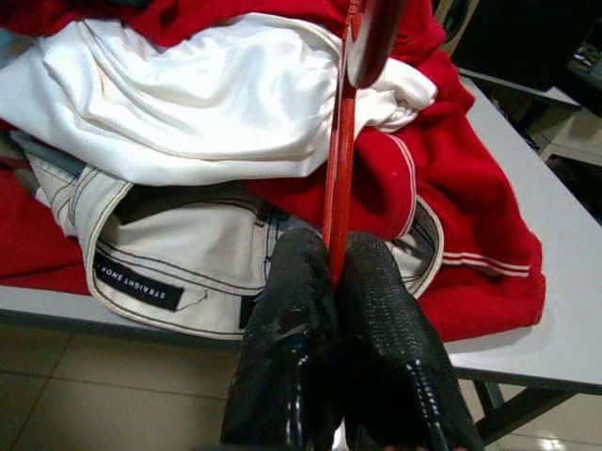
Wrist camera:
Operator: Which would the camera see as farther away: point (580, 132) or the black woven label @ (137, 283)? Format: JSON
Robot: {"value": "point (580, 132)"}
Operator: How far from the camera would you say point (550, 128) is, in mm? Format: JSON
Robot: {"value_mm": 1062}
Operator: the camera and point (15, 85) less than 90 millimeters apart? Format: JSON
Robot: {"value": false}
Operator: Let me know the depth of the white jeans @ (170, 236). (Unit: mm) Format: JSON
Robot: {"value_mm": 218}
Operator: How far apart, point to point, are point (580, 132) and point (550, 128), in mm? Format: JSON
Robot: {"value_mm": 72}
Operator: Please compute the straight-line distance between the white jeans @ (170, 236) and the black woven label @ (137, 283). (Unit: mm) Format: JSON
Robot: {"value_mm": 31}
Operator: Under 400 millimeters from the camera, point (118, 216)? Format: JSON
Robot: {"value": true}
Operator: Please compute the straight-line distance between point (400, 244) and point (425, 323). (Unit: mm) Format: JSON
Robot: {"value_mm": 196}
